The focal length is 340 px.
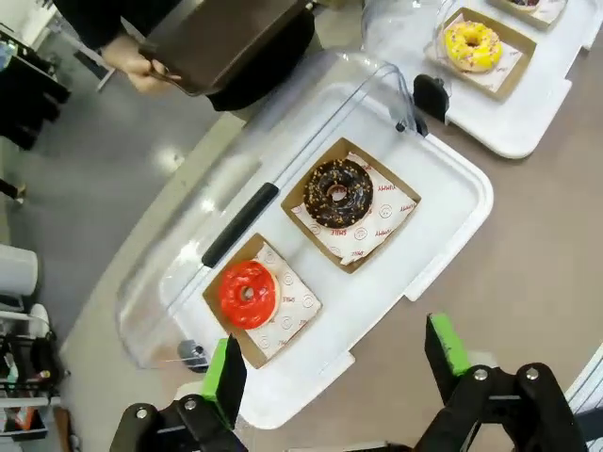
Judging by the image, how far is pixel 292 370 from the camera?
43.9 centimetres

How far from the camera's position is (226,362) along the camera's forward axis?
0.117 meters

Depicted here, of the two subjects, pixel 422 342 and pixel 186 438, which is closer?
pixel 186 438

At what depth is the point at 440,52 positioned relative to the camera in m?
0.430

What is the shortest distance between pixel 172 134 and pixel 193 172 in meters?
0.363

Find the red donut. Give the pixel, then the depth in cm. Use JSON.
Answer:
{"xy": [247, 295], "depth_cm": 46.6}

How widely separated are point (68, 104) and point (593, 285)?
3865mm

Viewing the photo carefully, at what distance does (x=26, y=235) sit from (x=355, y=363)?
3.393 metres

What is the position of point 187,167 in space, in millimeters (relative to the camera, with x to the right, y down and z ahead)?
(-637, -357, 1816)

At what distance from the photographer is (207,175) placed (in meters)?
0.353

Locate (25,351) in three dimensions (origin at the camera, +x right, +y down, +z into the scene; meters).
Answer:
(-2.038, 0.895, 1.817)

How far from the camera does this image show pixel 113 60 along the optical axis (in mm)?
537

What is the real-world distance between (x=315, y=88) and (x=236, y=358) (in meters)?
0.265

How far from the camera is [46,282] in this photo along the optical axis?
218.0 cm

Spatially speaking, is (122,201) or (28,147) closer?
(122,201)

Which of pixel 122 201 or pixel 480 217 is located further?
pixel 122 201

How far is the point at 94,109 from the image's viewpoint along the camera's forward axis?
2.425 meters

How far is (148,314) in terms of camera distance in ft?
1.098
